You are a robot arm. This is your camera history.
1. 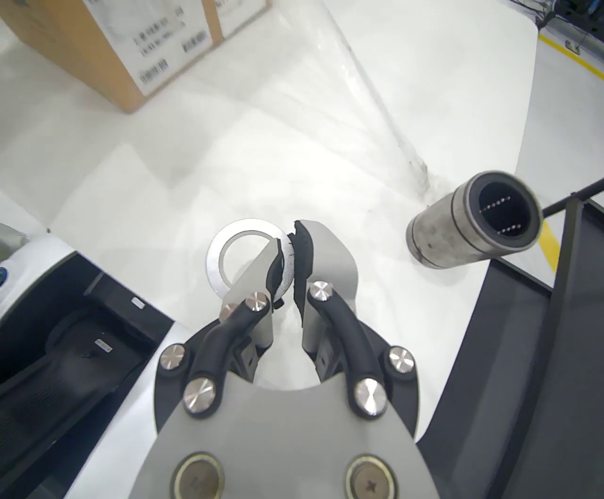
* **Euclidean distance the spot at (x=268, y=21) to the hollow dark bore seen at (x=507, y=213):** 0.33 meters.
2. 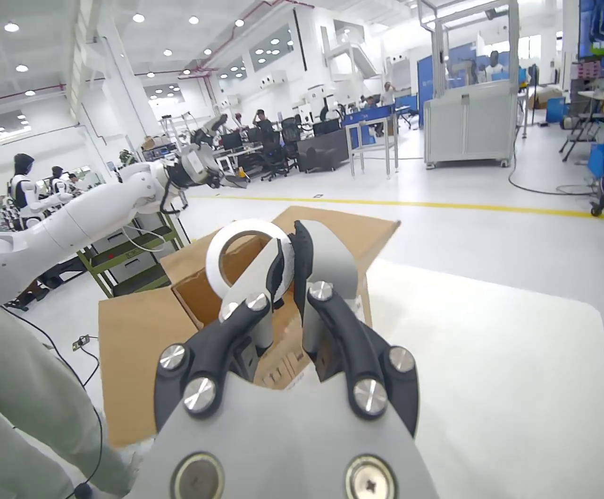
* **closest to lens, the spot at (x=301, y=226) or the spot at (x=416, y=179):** The spot at (x=301, y=226).
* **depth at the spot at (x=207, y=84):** 6.06 meters.
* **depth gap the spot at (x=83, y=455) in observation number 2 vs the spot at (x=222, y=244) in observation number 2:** 0.46 meters.
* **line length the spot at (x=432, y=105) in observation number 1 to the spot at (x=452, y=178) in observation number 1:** 0.09 meters.
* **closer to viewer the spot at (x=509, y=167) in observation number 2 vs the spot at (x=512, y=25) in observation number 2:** The spot at (x=512, y=25) in observation number 2.
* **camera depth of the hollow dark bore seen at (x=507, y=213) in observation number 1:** 0.13 meters.
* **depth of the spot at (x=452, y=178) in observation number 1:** 0.21 meters.
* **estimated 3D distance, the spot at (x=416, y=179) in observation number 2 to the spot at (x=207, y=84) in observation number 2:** 6.25 meters.
